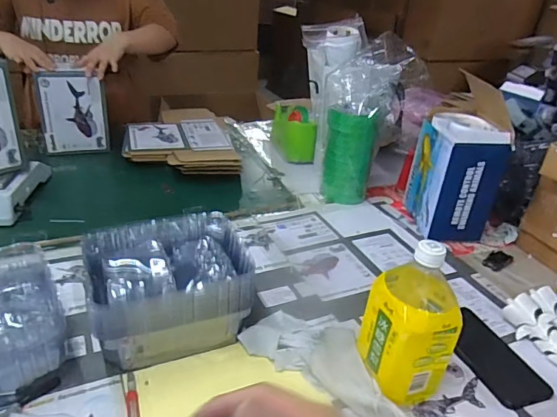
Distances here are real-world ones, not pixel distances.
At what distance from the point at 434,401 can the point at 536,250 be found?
0.458m

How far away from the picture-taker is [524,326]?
2.166 feet

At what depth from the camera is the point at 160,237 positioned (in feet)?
2.075

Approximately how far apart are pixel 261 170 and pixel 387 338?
667 millimetres

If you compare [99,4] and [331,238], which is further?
[99,4]

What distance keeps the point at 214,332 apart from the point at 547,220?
2.119ft

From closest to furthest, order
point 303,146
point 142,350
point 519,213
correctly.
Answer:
point 142,350 < point 519,213 < point 303,146

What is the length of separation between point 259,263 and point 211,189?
0.299 meters

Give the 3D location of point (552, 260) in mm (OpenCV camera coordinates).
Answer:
(505, 97, 830)

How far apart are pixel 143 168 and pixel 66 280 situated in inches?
15.27

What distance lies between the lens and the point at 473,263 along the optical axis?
0.825 m

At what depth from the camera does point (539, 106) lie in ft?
3.252

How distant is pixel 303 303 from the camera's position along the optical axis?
68.2 centimetres

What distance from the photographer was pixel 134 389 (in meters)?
0.518

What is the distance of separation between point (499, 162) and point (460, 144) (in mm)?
84

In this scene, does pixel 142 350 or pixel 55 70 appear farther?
pixel 55 70

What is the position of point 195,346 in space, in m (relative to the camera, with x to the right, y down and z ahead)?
(-0.108, 0.180, 0.568)

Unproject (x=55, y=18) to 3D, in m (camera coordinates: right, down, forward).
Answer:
(-0.602, -0.511, 1.160)

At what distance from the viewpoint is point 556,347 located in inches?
24.60

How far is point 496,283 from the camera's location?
774mm

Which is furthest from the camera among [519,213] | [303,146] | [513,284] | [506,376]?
[303,146]

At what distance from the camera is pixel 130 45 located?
1083 millimetres

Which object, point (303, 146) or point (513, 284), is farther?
point (303, 146)
